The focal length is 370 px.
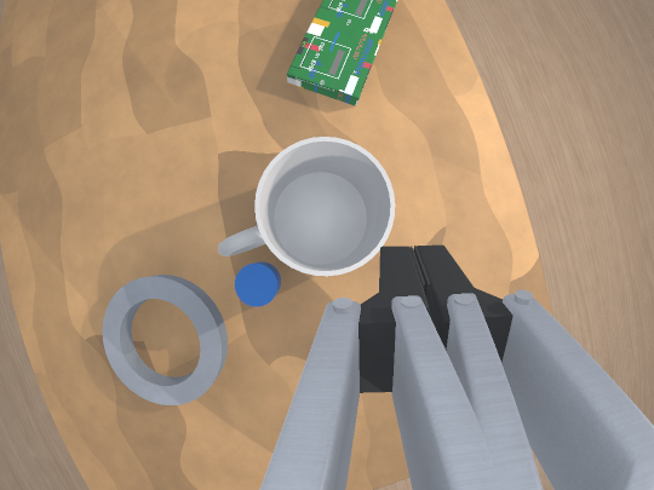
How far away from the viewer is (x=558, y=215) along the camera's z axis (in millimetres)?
1013

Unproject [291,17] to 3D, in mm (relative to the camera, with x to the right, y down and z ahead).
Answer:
(-39, -223, 314)

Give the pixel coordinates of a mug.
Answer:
(320, 208)

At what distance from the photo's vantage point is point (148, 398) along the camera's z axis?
280 mm

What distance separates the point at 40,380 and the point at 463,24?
4.442ft

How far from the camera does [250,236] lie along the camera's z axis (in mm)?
227

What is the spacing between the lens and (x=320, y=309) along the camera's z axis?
0.31 m

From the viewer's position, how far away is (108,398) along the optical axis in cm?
30.0

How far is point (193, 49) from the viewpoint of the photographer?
0.31 meters

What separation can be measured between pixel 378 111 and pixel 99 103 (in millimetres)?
277

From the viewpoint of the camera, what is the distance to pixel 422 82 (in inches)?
12.57

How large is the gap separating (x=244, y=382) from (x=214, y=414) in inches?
1.77

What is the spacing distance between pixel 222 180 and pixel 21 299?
262 millimetres

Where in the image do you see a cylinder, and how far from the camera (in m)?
(257, 283), 0.273 m

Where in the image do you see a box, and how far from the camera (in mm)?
(342, 41), 294 mm

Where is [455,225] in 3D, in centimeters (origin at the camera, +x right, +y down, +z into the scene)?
(11.6, -1.7, 31.9)

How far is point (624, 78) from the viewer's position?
1.04 m
